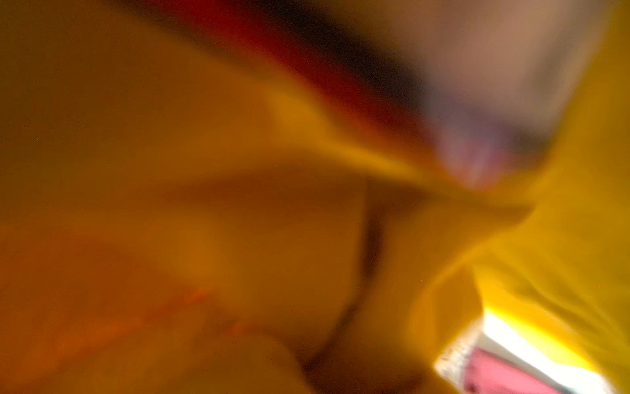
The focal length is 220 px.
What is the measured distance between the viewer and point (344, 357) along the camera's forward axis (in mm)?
111

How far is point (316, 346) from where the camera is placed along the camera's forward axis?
0.070m

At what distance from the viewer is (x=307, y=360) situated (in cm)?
7.3

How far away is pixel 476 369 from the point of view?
0.217 metres

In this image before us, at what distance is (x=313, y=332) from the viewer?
0.248 feet

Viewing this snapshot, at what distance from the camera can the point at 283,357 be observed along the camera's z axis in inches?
3.50

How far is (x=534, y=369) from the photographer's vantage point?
200 millimetres

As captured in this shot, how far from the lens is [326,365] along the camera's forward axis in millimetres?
62
